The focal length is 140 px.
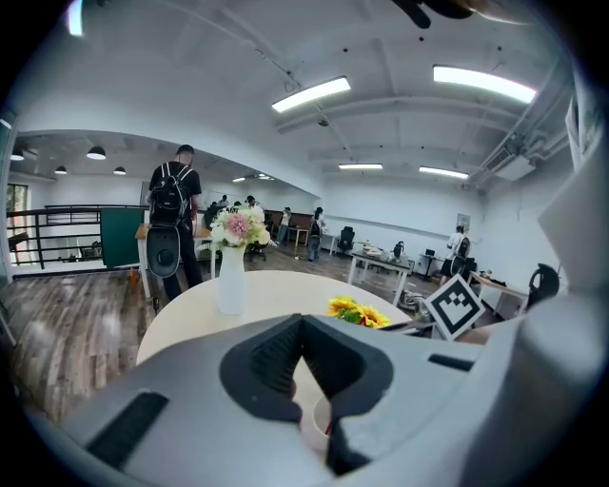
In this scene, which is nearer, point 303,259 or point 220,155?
point 220,155

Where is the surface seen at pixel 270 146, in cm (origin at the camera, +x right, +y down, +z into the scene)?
(-78.8, -236.9, 309.5)

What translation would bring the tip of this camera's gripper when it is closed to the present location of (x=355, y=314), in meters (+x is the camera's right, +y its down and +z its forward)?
(0.125, 0.127, 0.218)

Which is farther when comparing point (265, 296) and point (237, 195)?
point (237, 195)

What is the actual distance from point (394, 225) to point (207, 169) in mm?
6779

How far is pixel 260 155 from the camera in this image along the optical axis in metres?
2.94

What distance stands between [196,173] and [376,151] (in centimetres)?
408.5

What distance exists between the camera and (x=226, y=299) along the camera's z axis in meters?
0.42

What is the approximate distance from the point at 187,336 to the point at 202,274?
214.8 cm

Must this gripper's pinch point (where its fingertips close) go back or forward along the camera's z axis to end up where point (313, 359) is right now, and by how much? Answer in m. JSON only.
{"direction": "back", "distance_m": 0.024}

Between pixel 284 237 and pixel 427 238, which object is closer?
pixel 427 238

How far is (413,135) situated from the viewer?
2.25 meters

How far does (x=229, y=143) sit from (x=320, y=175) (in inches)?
136.50

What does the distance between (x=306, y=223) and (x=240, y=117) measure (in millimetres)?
3917

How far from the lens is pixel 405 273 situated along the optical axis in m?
1.54

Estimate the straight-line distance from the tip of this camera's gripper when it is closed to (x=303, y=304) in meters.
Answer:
0.50

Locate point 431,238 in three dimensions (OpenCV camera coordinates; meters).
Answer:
(3.990, -0.150, 3.569)

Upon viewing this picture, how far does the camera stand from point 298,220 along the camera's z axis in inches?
217.26

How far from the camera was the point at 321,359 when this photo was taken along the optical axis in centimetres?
7.9

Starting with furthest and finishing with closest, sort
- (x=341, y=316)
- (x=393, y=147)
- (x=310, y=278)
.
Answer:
(x=393, y=147), (x=310, y=278), (x=341, y=316)

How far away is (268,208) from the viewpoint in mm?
5640

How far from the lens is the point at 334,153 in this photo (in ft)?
12.61

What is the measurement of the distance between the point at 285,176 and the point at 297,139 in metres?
1.14

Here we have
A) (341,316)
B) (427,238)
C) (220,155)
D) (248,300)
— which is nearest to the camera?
(341,316)

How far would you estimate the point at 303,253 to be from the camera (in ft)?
14.77

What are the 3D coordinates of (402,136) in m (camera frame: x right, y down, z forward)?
(2.208, -2.380, 2.372)

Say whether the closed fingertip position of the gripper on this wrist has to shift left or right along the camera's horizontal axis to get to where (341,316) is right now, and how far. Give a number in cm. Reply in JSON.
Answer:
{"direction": "right", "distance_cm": 9.4}
